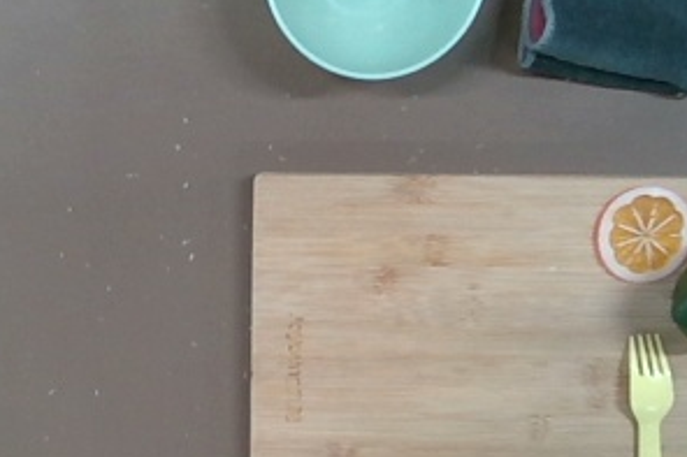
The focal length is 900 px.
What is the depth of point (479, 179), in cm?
53.3
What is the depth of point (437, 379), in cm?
55.5
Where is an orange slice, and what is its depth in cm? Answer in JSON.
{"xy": [646, 226], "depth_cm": 52.9}
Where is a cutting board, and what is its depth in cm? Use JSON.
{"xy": [439, 316], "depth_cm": 54.8}
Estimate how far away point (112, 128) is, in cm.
55.1
